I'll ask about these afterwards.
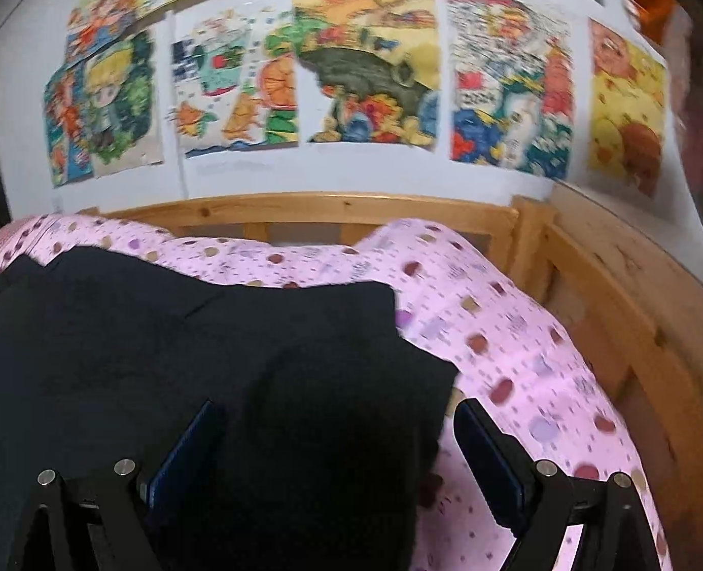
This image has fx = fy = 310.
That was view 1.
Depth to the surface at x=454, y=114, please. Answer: 48.6 cm.
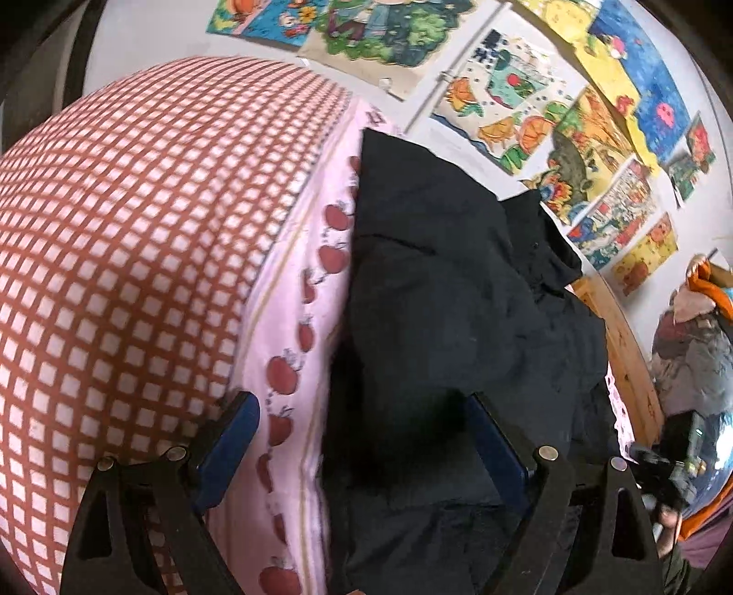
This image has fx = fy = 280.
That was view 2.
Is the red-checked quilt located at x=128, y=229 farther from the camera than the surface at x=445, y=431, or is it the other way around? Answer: The surface at x=445, y=431.
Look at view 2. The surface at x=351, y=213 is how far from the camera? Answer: 16.5 cm.
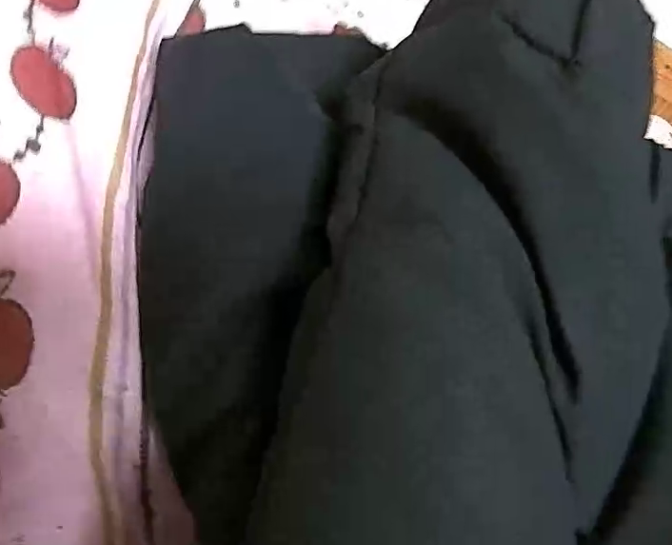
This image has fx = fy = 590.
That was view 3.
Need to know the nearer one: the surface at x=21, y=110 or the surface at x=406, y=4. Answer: The surface at x=21, y=110.
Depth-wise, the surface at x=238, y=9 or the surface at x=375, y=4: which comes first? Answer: The surface at x=238, y=9.
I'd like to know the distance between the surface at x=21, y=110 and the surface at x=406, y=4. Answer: 16.0 cm.
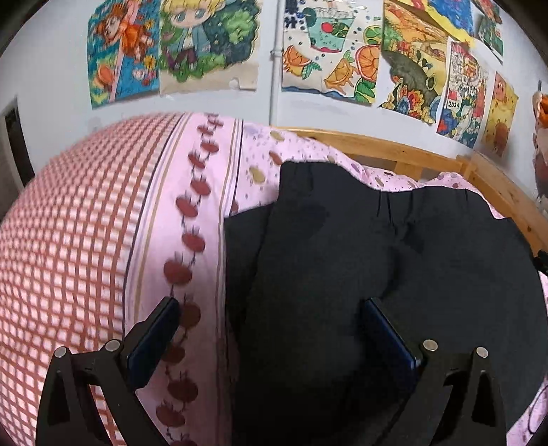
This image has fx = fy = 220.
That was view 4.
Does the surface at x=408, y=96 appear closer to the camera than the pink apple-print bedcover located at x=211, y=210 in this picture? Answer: No.
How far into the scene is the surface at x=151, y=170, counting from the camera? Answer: 14.0 cm.
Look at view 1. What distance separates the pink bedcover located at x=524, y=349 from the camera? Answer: 21.4 cm.
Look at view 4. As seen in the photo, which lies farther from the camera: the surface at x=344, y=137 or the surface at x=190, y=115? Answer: The surface at x=344, y=137.
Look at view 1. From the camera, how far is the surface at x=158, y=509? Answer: 5.4 cm.
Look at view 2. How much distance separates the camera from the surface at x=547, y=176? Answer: 54.3 cm.
